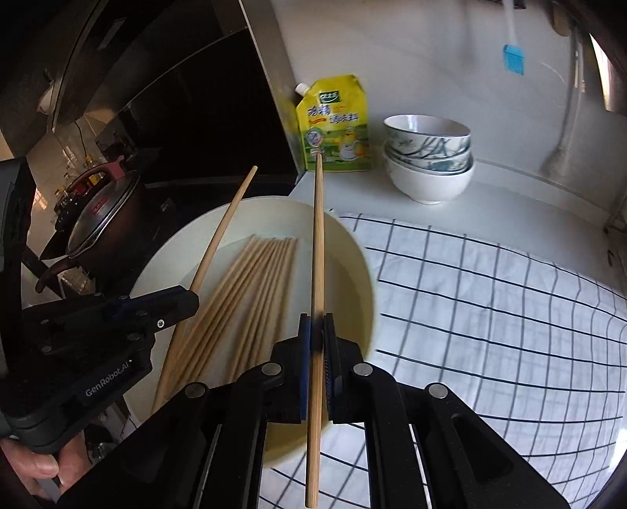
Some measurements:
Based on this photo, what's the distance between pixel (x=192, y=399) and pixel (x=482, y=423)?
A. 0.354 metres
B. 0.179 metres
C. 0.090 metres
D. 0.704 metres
C
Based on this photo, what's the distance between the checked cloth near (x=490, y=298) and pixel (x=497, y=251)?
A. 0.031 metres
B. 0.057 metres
B
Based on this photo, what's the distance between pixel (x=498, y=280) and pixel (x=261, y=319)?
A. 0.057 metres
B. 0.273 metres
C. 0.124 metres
B
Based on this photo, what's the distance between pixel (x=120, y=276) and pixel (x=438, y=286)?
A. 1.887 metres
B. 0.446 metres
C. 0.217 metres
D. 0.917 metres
B
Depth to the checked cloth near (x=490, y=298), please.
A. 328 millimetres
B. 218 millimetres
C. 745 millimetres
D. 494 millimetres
B
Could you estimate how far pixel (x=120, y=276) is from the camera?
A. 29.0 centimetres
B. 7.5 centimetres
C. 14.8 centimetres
A
